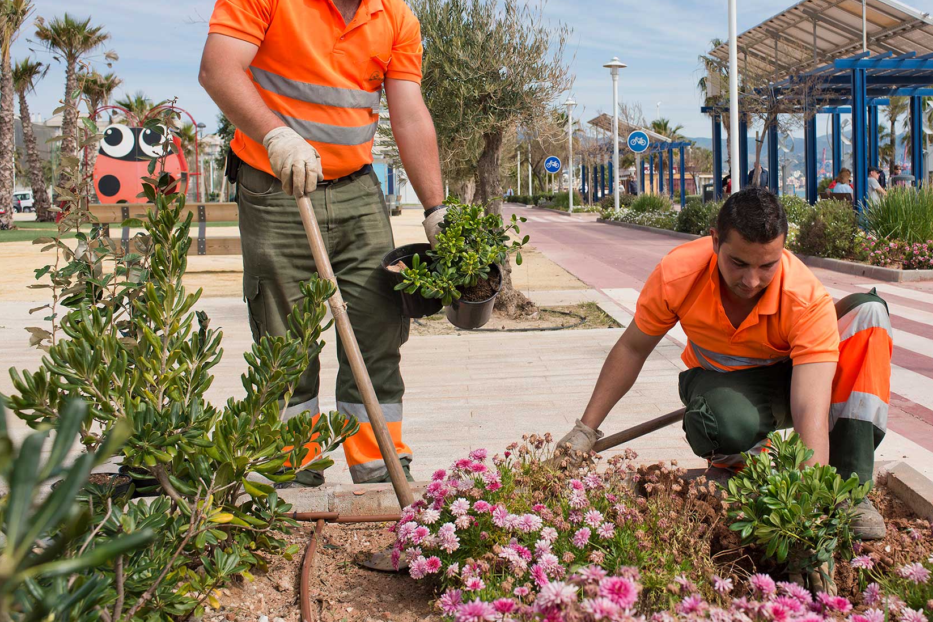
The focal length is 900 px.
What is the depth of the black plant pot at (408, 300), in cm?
294.9
